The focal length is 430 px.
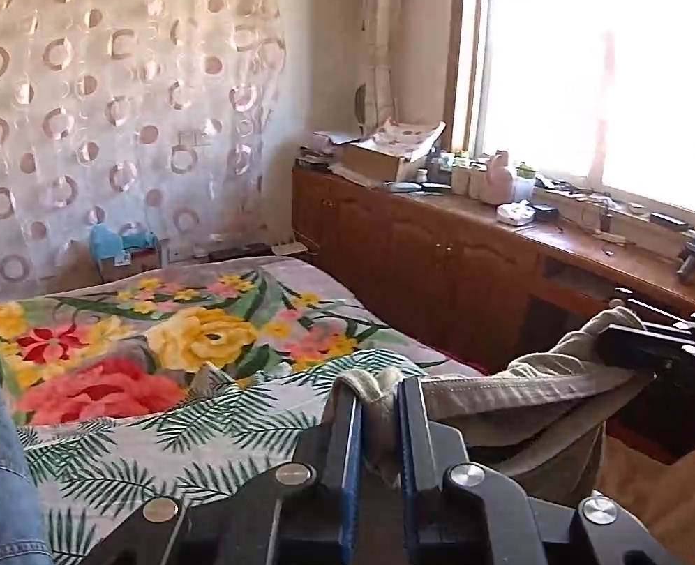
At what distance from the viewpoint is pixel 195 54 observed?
5.535ft

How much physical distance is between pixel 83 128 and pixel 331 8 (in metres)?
1.39

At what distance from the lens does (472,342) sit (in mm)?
1571

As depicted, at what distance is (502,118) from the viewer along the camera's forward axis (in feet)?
5.99

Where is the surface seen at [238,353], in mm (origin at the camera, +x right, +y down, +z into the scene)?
(-260, 168, 993)

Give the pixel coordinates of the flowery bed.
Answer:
(225, 363)

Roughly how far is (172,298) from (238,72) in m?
1.21

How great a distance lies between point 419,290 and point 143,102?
4.798 feet

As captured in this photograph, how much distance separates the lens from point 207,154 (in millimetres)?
1915

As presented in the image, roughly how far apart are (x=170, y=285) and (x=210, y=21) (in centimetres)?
125.7

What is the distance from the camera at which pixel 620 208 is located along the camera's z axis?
1337 millimetres

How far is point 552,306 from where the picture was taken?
1.36m

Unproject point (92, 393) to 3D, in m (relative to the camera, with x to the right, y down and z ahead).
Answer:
(-0.550, 0.232, 0.789)

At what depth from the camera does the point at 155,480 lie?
357 mm

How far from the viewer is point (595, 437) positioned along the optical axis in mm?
146

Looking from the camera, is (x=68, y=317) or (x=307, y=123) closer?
(x=68, y=317)

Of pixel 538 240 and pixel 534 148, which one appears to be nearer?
pixel 538 240

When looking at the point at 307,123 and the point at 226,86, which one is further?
the point at 307,123
